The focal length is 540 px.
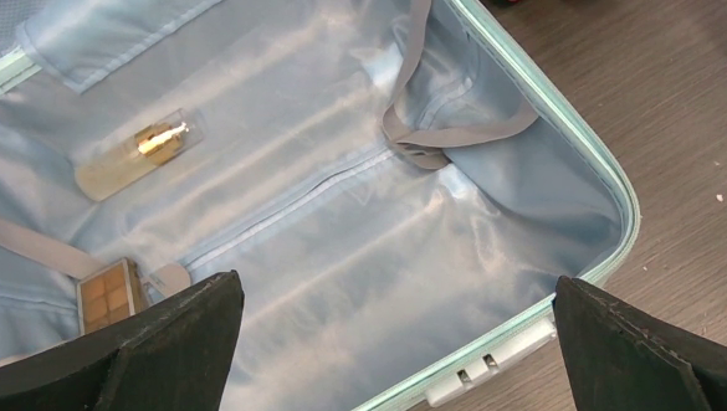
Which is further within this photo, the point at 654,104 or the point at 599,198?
the point at 654,104

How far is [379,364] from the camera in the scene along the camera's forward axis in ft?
1.306

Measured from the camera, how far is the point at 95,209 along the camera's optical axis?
0.528m

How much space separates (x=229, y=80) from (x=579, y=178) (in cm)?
36.9

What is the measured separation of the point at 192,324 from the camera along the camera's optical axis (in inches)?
4.58

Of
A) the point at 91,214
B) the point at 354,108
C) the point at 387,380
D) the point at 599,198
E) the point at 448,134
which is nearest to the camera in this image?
the point at 599,198

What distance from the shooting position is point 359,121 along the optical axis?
1.595 feet

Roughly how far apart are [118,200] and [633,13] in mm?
508

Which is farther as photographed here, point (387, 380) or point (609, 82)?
point (609, 82)

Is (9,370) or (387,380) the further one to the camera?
(387,380)

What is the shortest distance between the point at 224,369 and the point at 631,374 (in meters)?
0.095

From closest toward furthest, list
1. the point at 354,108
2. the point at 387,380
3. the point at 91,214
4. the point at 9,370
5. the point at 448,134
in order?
the point at 9,370, the point at 387,380, the point at 448,134, the point at 354,108, the point at 91,214

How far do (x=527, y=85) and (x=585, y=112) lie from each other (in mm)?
141

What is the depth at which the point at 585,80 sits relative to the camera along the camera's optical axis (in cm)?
45.6

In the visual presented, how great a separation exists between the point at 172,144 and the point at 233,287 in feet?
1.385

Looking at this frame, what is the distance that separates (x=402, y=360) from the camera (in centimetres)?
39.3

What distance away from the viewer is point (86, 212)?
1.728 ft

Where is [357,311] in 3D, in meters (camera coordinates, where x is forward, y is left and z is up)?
(0.417, 0.004, -0.082)

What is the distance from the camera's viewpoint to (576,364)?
0.413 ft

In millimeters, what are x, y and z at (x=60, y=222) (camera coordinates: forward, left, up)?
(514, 278, -16)

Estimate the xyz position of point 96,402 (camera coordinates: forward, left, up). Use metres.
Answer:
(0.082, 0.040, -0.030)

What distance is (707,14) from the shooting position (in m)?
0.449

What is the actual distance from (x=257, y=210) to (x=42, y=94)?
22.7 cm
